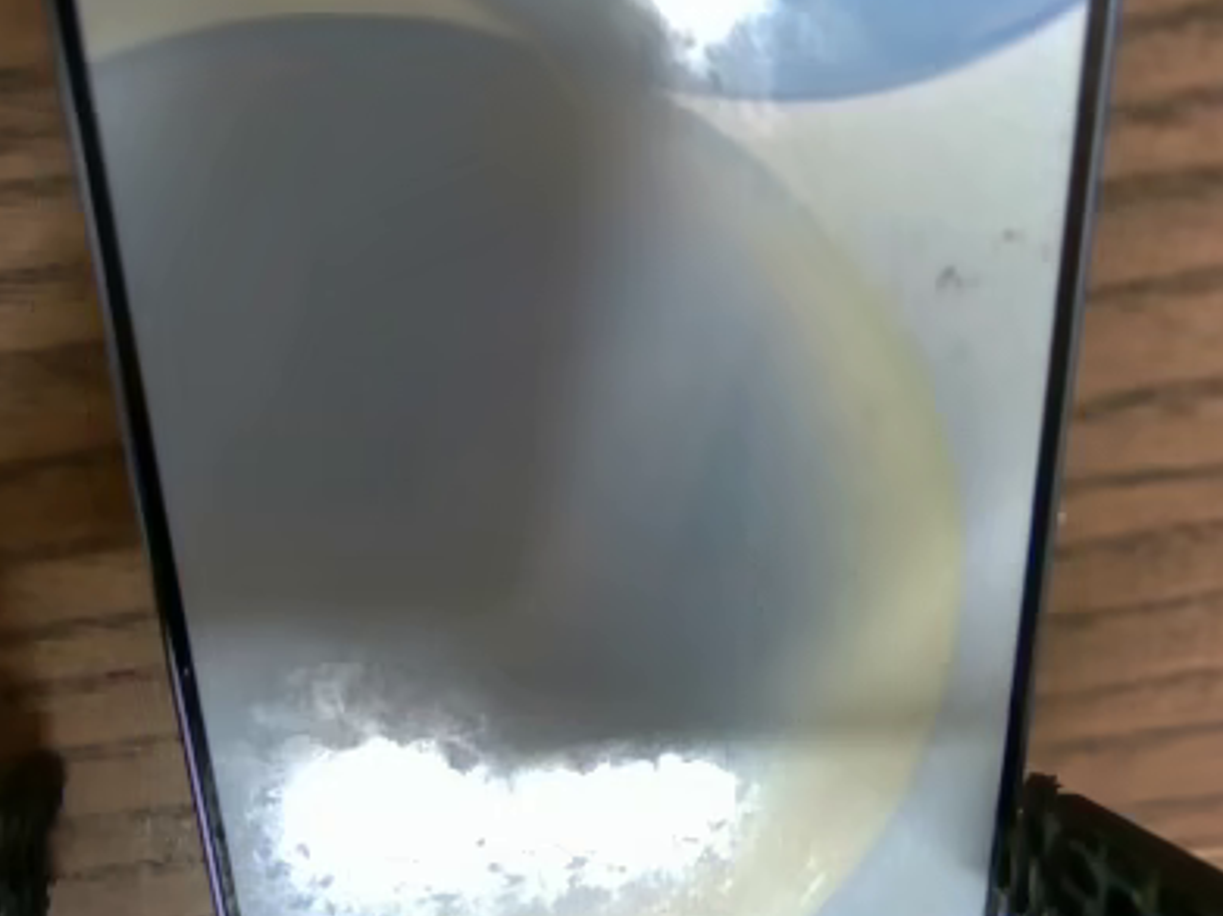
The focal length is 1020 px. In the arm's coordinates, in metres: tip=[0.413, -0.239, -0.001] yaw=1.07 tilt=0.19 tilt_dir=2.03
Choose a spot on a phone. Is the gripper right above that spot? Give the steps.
Phone: pixel (586, 195)
Spot straight below the gripper: (527, 836)
Gap right in the image ≈ 0.003 m
Gap up in the image ≈ 0.057 m
Image right, in the arm's axes = (cos(yaw), sin(yaw)) = (cos(1.07), sin(1.07)) = (0.480, 0.877)
Image up, in the arm's axes = (-sin(yaw), cos(yaw)) = (-0.877, 0.480)
Move = gap right × image right + gap up × image up = 0.003 × (0.480, 0.877) + 0.057 × (-0.877, 0.480) = (-0.049, 0.030) m
New position = tip + move = (0.413, -0.239) + (-0.049, 0.030) = (0.364, -0.209) m
Distance to move = √((-0.049)² + 0.030²) = 0.057 m
Lined up (within 0.02 m)? 0.057 ≥ 0.02, so no
